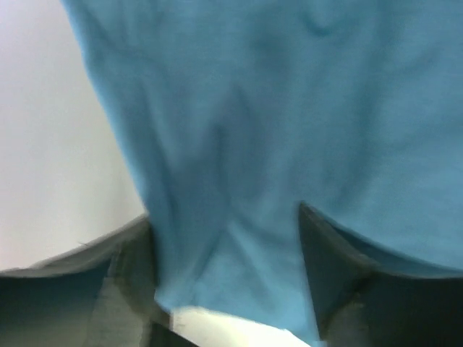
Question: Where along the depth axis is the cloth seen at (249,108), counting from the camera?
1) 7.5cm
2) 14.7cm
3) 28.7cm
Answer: 2

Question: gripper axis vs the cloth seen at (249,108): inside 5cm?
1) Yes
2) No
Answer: 1

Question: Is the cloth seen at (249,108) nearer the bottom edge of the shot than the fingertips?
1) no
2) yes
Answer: 1

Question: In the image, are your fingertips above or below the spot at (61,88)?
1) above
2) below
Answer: 2

